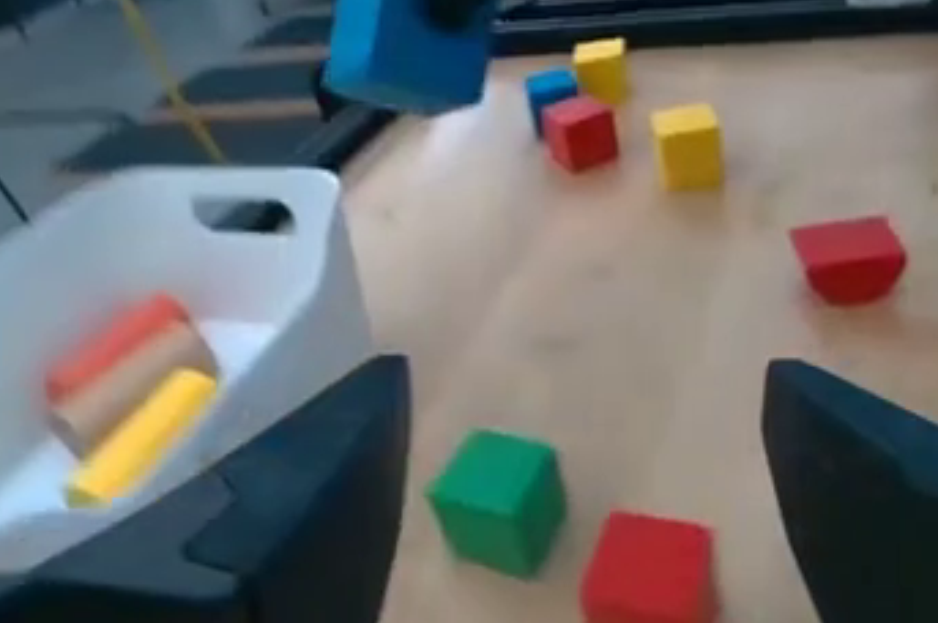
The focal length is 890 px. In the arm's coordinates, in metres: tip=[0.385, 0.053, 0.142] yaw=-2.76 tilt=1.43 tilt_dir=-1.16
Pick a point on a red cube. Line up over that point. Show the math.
Red cube: at (649, 591)
Going straight down, the gripper lands: below the picture
Gap right in the picture ≈ 0.000 m
Gap up in the picture ≈ 0.069 m
Picture right, in the arm's axes = (cos(yaw), sin(yaw)) = (cos(-2.76), sin(-2.76)) = (-0.928, -0.372)
Picture up, in the arm's axes = (-sin(yaw), cos(yaw)) = (0.372, -0.928)
Move = gap right · picture right + gap up · picture up = 0.000 · (-0.928, -0.372) + 0.069 · (0.372, -0.928) = (0.026, -0.064) m
Target = tip + move = (0.385, 0.053) + (0.026, -0.064) = (0.411, -0.011) m
Distance to move = √(0.026² + (-0.064)²) = 0.069 m
Lined up before moving (within 0.02 m)? 0.069 ≥ 0.02, so no
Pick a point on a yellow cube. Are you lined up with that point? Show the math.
Yellow cube: at (685, 127)
Going straight down, the gripper lands: below the picture
Gap right in the picture ≈ 0.054 m
Gap up in the picture ≈ 0.328 m
Picture right, in the arm's axes = (cos(yaw), sin(yaw)) = (cos(-2.76), sin(-2.76)) = (-0.928, -0.372)
Picture up, in the arm's axes = (-sin(yaw), cos(yaw)) = (0.372, -0.928)
Move = gap right · picture right + gap up · picture up = 0.054 · (-0.928, -0.372) + 0.328 · (0.372, -0.928) = (0.072, -0.324) m
Target = tip + move = (0.385, 0.053) + (0.072, -0.324) = (0.457, -0.271) m
Distance to move = √(0.072² + (-0.324)²) = 0.332 m
Lined up (within 0.02 m)? 0.332 ≥ 0.02, so no
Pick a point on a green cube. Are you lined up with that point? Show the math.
Green cube: at (496, 495)
Going straight down, the gripper lands: below the picture
Gap right in the picture ≈ -0.040 m
Gap up in the picture ≈ 0.110 m
Picture right, in the arm's axes = (cos(yaw), sin(yaw)) = (cos(-2.76), sin(-2.76)) = (-0.928, -0.372)
Picture up, in the arm's axes = (-sin(yaw), cos(yaw)) = (0.372, -0.928)
Move = gap right · picture right + gap up · picture up = -0.040 · (-0.928, -0.372) + 0.110 · (0.372, -0.928) = (0.078, -0.087) m
Target = tip + move = (0.385, 0.053) + (0.078, -0.087) = (0.463, -0.034) m
Distance to move = √(0.078² + (-0.087)²) = 0.117 m
Lined up (within 0.02 m)? 0.117 ≥ 0.02, so no
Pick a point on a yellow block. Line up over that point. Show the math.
Yellow block: at (162, 413)
Going straight down, the gripper lands: below the picture
Gap right in the picture ≈ -0.163 m
Gap up in the picture ≈ 0.168 m
Picture right, in the arm's axes = (cos(yaw), sin(yaw)) = (cos(-2.76), sin(-2.76)) = (-0.928, -0.372)
Picture up, in the arm's axes = (-sin(yaw), cos(yaw)) = (0.372, -0.928)
Move = gap right · picture right + gap up · picture up = -0.163 · (-0.928, -0.372) + 0.168 · (0.372, -0.928) = (0.214, -0.095) m
Target = tip + move = (0.385, 0.053) + (0.214, -0.095) = (0.599, -0.042) m
Distance to move = √(0.214² + (-0.095)²) = 0.234 m
Lined up before moving (within 0.02 m)? 0.234 ≥ 0.02, so no
